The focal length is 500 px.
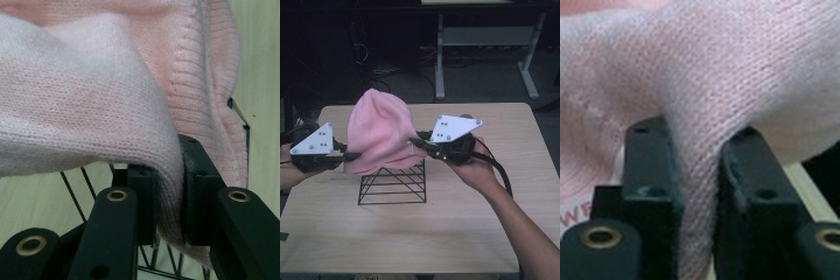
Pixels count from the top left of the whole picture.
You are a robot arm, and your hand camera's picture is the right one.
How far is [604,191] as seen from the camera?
0.088 m

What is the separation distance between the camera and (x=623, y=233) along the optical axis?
7.0cm

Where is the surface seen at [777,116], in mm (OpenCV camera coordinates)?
(16, -5, 112)

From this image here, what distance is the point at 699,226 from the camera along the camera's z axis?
0.095 m

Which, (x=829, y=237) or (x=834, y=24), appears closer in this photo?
(x=829, y=237)

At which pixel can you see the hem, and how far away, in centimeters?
(701, 191), 9.5 centimeters

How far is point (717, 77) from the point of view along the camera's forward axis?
96mm

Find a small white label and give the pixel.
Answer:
(570, 219)

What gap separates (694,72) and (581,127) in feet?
0.159

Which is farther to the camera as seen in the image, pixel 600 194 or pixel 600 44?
pixel 600 44

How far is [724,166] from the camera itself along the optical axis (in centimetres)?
9.0

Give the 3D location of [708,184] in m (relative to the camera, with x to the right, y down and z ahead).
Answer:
(0.001, 0.008, 0.095)

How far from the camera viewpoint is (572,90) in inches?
5.11

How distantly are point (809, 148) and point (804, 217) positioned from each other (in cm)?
8.0

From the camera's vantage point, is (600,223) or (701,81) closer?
(600,223)

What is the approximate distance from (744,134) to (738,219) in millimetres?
24

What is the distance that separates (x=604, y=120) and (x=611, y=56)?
0.019 metres

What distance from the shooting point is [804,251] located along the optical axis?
0.068m

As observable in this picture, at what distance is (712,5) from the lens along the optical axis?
98mm
